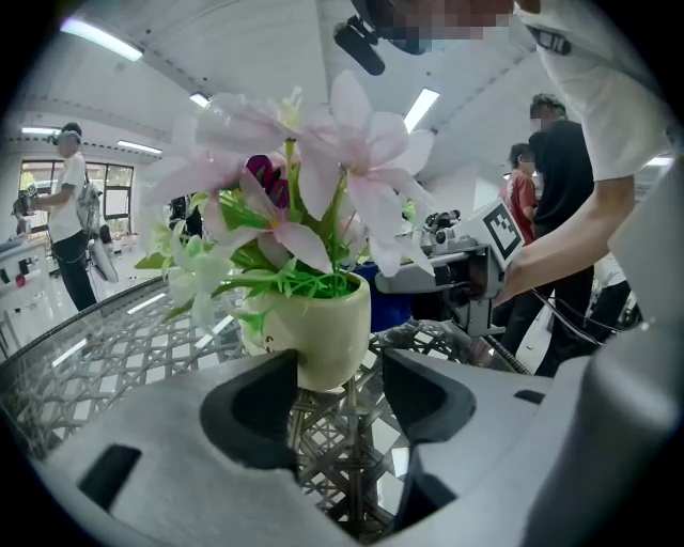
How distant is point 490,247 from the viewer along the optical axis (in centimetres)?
13.3

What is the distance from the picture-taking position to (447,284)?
15.2cm

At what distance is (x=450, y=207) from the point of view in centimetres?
373.0

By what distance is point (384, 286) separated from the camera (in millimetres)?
167

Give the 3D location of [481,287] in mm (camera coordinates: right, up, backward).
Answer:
(155, -17, -148)

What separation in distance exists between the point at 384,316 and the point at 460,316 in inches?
3.83

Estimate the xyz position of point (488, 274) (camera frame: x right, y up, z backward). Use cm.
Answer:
(15.4, -0.1, -13.7)

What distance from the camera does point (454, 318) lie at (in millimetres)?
185

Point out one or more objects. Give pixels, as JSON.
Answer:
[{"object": "flower pot", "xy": [323, 326]}]

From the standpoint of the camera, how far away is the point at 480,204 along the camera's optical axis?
2.96m

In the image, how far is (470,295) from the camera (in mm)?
164

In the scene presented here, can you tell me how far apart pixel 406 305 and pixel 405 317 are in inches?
0.58

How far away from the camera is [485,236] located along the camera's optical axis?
0.449 feet

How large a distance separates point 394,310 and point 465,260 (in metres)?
0.10
